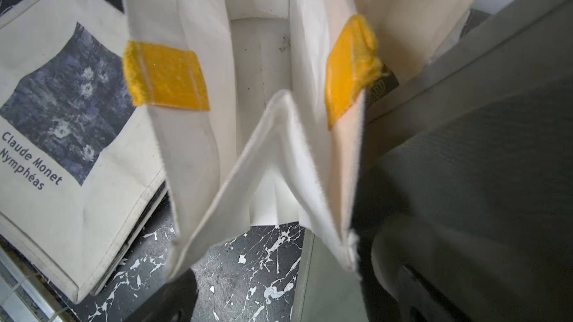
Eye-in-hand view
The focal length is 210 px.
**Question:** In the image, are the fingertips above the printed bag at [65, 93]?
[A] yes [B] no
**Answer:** [B] no

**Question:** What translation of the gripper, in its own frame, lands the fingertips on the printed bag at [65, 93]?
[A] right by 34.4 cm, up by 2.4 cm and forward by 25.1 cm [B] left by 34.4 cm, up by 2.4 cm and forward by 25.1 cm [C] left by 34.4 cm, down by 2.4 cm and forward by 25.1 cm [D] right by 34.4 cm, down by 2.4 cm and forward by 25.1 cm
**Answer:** [B] left by 34.4 cm, up by 2.4 cm and forward by 25.1 cm

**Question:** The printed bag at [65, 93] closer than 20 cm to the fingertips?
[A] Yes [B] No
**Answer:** [B] No

